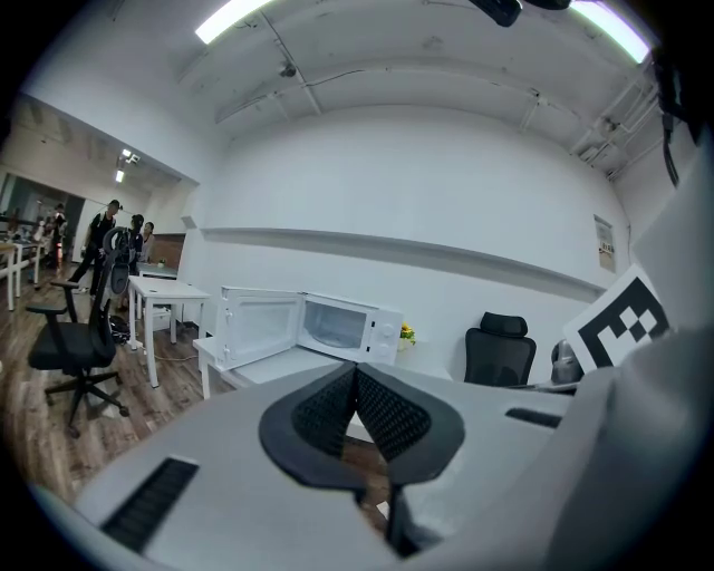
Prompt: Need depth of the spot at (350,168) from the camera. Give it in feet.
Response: 4.4

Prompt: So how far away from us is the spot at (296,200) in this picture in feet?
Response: 4.8

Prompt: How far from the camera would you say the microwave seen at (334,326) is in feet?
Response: 3.2

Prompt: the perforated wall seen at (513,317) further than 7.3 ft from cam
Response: Not in this picture

